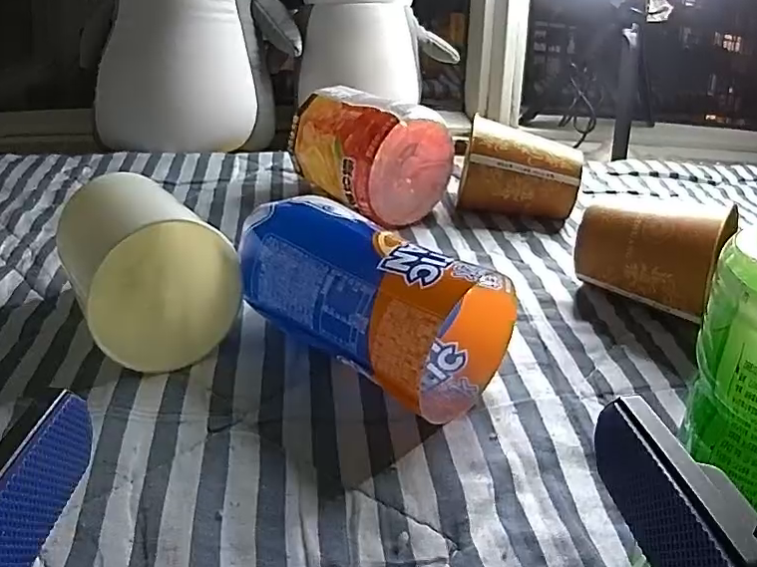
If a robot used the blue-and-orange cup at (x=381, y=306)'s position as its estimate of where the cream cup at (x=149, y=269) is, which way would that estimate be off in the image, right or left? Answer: right
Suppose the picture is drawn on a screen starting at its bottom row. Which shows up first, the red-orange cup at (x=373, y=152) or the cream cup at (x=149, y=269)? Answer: the cream cup
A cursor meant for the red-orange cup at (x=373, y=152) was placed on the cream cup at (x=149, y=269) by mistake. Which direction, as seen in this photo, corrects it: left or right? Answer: right
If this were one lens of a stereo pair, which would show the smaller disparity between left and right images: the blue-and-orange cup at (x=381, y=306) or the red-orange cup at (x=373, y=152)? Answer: the red-orange cup
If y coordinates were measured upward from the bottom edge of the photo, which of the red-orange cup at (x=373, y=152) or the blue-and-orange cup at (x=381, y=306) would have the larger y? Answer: the red-orange cup
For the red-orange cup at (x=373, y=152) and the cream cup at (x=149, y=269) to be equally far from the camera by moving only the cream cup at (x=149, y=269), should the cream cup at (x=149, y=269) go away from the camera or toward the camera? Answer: away from the camera
